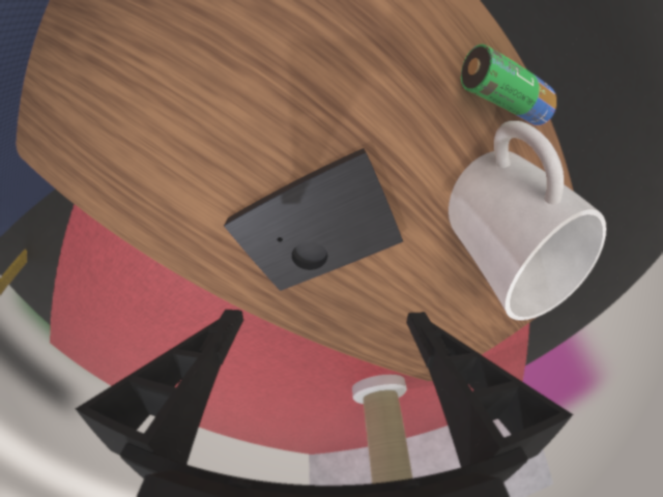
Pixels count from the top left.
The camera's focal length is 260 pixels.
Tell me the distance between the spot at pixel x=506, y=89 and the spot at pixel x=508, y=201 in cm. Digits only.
7

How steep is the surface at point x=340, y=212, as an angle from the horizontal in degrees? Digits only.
0

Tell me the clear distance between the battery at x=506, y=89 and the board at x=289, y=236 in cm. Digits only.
8

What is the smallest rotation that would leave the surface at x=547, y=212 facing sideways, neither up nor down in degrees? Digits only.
0

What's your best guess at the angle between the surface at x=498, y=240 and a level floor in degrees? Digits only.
90

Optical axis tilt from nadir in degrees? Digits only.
38

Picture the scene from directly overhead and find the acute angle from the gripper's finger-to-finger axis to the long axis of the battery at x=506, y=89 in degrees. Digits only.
9

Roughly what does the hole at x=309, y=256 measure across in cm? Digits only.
3

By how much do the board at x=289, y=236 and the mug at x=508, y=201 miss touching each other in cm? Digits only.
4

